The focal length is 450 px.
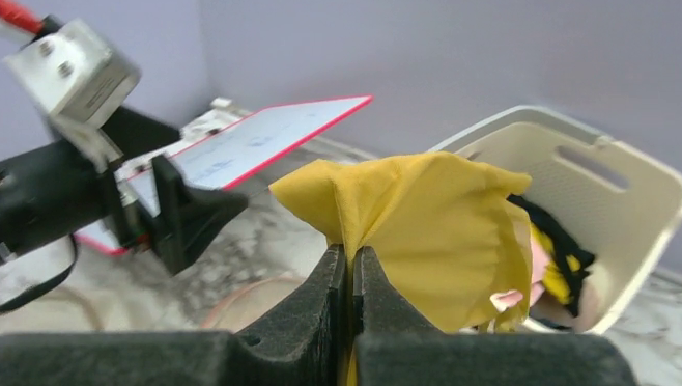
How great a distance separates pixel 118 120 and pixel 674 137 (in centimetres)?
67.6

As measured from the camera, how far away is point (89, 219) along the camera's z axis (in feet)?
0.974

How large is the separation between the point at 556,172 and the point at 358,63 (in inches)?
14.85

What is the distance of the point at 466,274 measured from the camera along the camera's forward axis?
188 mm

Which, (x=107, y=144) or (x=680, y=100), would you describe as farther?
(x=680, y=100)

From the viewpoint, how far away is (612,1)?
545mm

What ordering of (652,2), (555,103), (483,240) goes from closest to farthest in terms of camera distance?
(483,240), (652,2), (555,103)

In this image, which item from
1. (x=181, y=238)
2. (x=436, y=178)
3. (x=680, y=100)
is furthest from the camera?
(x=680, y=100)

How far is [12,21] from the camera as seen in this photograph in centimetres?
23.1

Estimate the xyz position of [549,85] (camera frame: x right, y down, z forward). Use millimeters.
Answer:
(307, -158, 640)

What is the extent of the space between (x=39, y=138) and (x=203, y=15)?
37.4cm

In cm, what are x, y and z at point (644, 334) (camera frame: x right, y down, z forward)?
(42.4, 19.8, 59.3)

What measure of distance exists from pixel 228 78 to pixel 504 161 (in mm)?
589

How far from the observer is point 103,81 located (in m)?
0.235

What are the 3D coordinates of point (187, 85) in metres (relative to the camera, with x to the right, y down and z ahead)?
(-0.314, -0.220, 0.944)

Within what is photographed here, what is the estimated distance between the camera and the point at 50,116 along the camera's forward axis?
0.768 feet

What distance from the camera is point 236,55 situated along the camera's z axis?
35.96 inches

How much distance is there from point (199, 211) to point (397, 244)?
200 mm

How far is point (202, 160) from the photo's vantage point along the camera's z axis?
677mm

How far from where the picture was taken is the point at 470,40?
0.665 meters

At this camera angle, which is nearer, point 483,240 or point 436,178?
point 436,178

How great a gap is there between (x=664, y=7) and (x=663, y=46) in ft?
0.154
